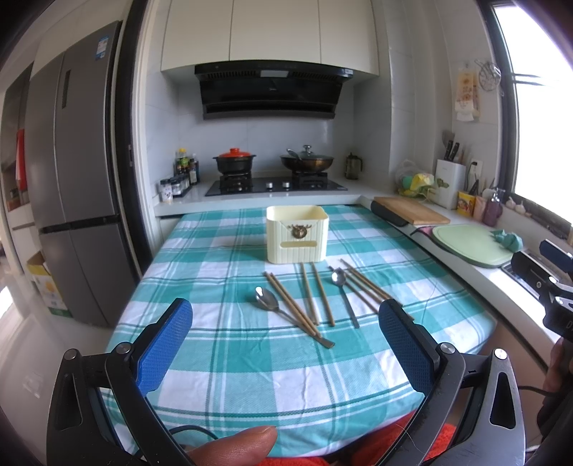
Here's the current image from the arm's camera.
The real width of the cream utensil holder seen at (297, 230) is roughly 6.2 inches.
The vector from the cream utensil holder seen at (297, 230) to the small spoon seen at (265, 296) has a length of 7.5 inches.
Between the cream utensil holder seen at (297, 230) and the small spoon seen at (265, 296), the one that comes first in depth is the small spoon.
